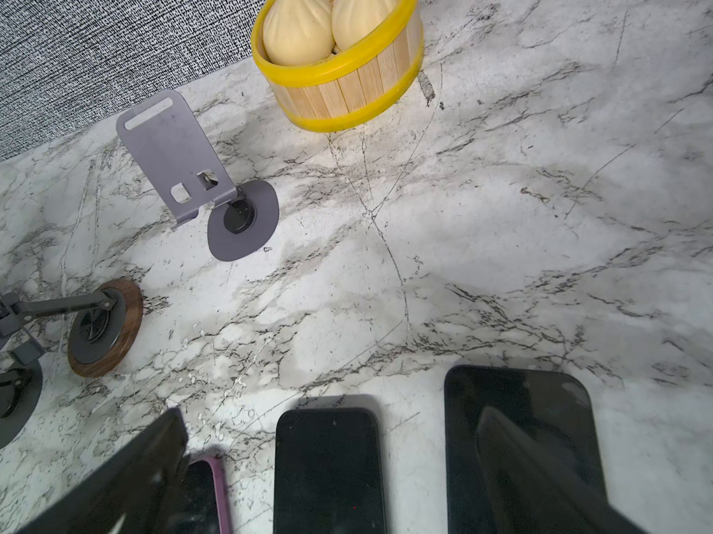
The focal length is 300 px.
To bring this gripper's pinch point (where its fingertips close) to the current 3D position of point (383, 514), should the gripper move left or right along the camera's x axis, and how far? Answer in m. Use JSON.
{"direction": "right", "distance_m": 0.021}

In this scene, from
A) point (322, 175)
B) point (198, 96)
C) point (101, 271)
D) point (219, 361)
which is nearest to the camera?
point (219, 361)

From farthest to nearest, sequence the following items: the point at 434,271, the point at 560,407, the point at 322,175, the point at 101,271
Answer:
the point at 101,271, the point at 322,175, the point at 434,271, the point at 560,407

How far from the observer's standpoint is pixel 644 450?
0.164 m

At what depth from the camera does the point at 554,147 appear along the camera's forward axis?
232mm

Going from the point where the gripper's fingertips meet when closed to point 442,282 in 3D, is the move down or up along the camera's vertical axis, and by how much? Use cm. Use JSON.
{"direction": "up", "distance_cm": 3.8}

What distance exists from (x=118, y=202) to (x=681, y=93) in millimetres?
561

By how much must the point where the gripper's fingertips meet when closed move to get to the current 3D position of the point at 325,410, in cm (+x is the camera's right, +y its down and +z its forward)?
(-1.5, 4.2, 10.7)

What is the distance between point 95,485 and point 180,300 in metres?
0.250

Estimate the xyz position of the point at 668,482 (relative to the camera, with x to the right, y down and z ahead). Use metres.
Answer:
(0.148, 0.096, 0.158)

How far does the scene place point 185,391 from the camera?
24.7cm

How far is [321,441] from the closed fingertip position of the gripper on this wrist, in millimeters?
118

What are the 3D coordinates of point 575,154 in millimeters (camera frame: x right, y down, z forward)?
(156, -76, 226)

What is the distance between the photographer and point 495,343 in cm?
19.8

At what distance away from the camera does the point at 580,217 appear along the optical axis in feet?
0.688

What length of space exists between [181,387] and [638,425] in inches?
12.08

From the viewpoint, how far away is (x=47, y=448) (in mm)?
266

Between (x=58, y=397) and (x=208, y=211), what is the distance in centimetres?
23.1

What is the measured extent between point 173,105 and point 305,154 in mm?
129

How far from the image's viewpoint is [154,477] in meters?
0.078

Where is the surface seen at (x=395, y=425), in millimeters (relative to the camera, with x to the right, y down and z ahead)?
(24, 95, 198)

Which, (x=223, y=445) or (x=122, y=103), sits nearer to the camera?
(x=223, y=445)

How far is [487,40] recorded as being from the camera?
0.941 ft

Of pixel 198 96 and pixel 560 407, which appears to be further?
pixel 198 96

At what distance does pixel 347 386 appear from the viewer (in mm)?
213

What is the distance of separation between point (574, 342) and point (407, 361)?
97 mm

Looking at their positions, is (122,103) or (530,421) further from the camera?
(122,103)
